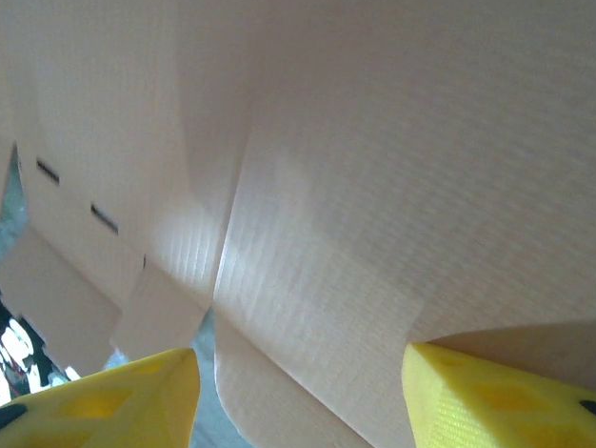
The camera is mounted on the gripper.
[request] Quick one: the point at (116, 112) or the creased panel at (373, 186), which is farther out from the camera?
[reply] The point at (116, 112).
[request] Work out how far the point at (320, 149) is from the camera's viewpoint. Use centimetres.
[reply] 9.1 cm.
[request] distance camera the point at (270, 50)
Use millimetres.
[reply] 90 mm.
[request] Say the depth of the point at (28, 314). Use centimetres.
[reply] 26.0 cm.
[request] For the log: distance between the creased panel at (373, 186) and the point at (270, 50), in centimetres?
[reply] 4.1 cm.
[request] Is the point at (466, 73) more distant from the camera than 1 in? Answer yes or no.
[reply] Yes.
